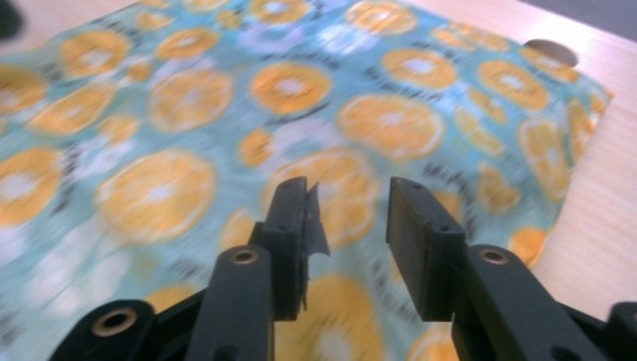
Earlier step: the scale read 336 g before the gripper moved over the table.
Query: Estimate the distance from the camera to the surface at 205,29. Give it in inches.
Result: About 9.2 in
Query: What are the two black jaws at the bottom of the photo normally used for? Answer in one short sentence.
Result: They are used to grip and hold objects.
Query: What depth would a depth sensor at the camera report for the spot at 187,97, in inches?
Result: About 7.5 in
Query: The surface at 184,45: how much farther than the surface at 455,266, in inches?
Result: About 6.0 in
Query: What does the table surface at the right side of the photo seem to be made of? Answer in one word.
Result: Wood
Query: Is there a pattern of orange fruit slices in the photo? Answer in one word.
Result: Yes
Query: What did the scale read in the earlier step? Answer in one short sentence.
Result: The scale read 336 g.
